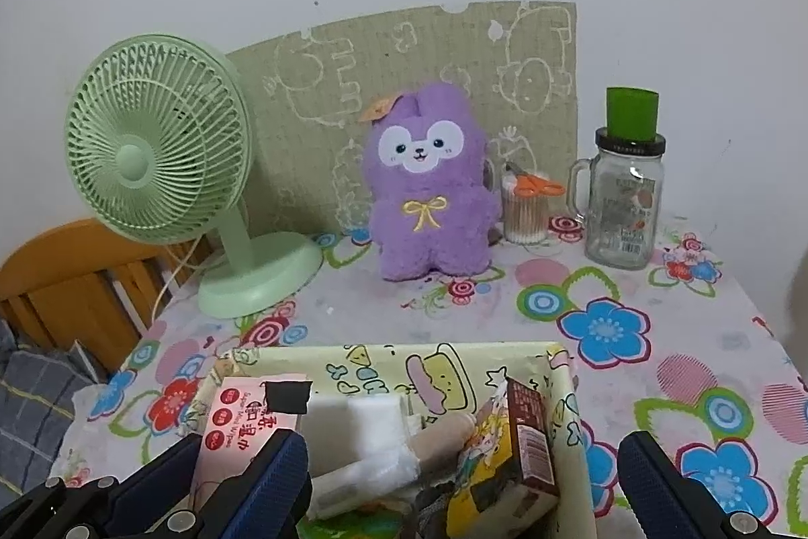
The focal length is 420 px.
<question>If you rotated the image a half turn, which side of the purple plush would the green fan be on, right or left?</question>
<answer>right</answer>
<question>If I add a logo on one half, which half keeps it off the green fan, left or right?</question>
<answer>right</answer>
<question>Suppose someone stood far beyond both objects, looking straight back toward the camera. Which would be nearer to them, the green fan or the purple plush?</question>
<answer>the purple plush</answer>
<question>Which of the purple plush or the box at (507, 490) would a compact lightbox more easily hold for photographing?</question>
<answer>the box</answer>
<question>To focus on the green fan instead of the purple plush, should a photographer set the lens nearer or farther?</question>
<answer>nearer</answer>
<question>If claim one is that the purple plush is narrower than the box at (507, 490) and claim two is that the purple plush is wider than the box at (507, 490), which is mistaken, claim two or claim one?</question>
<answer>claim one</answer>
